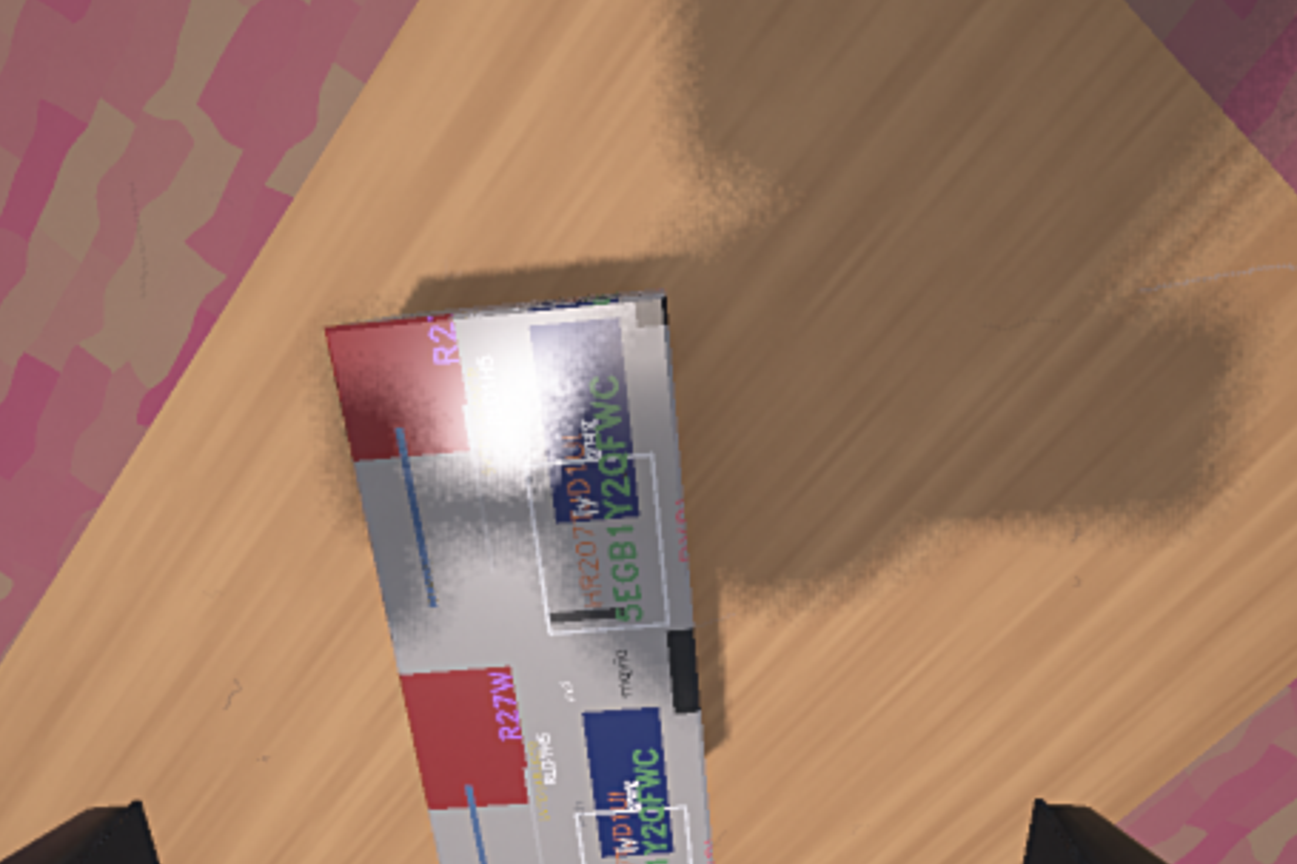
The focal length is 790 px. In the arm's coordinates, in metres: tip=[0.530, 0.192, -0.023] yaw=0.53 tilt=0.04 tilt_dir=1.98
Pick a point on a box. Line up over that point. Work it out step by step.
Box: pixel (534, 580)
Where the gripper would land: (608, 648)
Offset right in the picture ≈ -0.012 m
Offset up in the picture ≈ 0.013 m
Picture right, in the arm's axes = (cos(yaw), sin(yaw)) = (cos(0.53), sin(0.53)) = (0.863, 0.506)
Picture up, in the arm's axes = (-sin(yaw), cos(yaw)) = (-0.506, 0.863)
Move = offset right · picture right + offset up · picture up = -0.012 · (0.863, 0.506) + 0.013 · (-0.506, 0.863) = (-0.017, 0.005) m
Goal = tip + move = (0.530, 0.192) + (-0.017, 0.005) = (0.513, 0.197) m
Distance to move = √((-0.017)² + 0.005²) = 0.018 m
Already lined up (within 0.02 m)? 0.018 < 0.02, so yes
